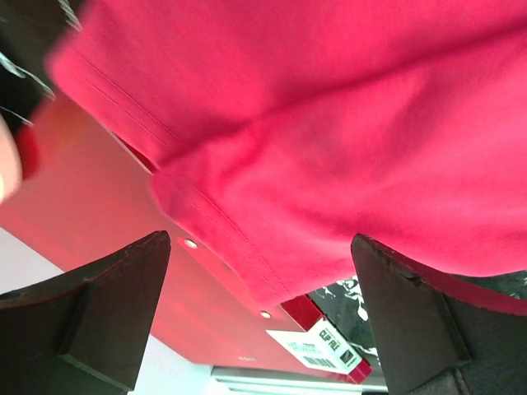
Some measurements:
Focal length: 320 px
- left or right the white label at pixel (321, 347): Right
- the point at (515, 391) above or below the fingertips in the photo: Below
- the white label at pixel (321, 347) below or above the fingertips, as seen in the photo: Below
